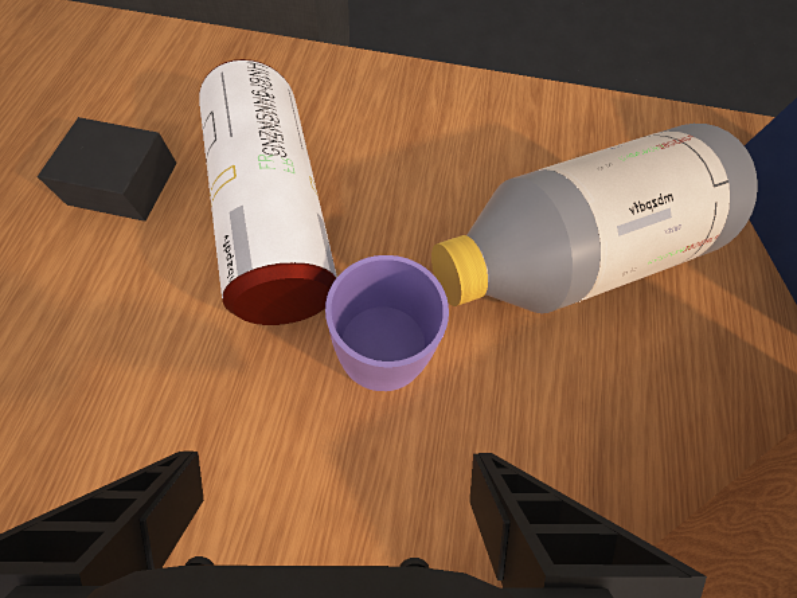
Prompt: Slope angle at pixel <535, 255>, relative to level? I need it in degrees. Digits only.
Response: 49

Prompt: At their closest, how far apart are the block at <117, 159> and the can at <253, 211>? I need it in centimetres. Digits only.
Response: 3

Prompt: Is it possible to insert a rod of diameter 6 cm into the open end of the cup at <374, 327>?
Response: No.

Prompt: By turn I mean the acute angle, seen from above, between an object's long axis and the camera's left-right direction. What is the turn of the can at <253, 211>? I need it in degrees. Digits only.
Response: 75

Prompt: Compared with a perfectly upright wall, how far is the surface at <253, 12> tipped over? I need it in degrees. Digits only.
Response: 0

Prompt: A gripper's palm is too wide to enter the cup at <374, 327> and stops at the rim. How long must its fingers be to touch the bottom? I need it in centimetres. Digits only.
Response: 4

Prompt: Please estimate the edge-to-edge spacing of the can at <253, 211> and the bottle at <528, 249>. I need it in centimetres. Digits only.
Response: 5

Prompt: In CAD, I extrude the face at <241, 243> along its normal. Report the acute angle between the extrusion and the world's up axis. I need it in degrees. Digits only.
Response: 23

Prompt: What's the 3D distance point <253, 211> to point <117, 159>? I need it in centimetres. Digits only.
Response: 11

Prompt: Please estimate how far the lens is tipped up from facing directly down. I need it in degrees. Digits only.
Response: 27

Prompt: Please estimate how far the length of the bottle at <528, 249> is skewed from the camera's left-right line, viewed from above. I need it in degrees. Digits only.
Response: 23

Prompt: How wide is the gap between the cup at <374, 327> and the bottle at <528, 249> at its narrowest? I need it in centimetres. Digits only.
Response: 1

